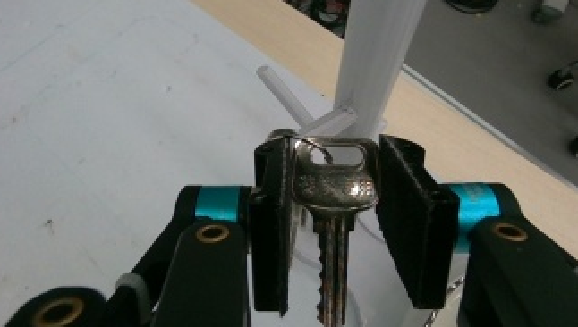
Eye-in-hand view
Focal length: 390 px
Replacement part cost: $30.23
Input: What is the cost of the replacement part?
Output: The replacement part costs $30.23.
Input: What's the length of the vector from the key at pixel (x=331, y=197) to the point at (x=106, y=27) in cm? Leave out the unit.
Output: 41.0
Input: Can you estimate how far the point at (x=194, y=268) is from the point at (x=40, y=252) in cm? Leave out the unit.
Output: 31.8
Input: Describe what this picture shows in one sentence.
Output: A black gripper with bright blue bands is positioned around a metal key in front of a white post with pegs on a pale table.
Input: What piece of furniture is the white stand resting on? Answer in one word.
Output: Table
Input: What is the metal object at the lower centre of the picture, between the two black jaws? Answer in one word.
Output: Key
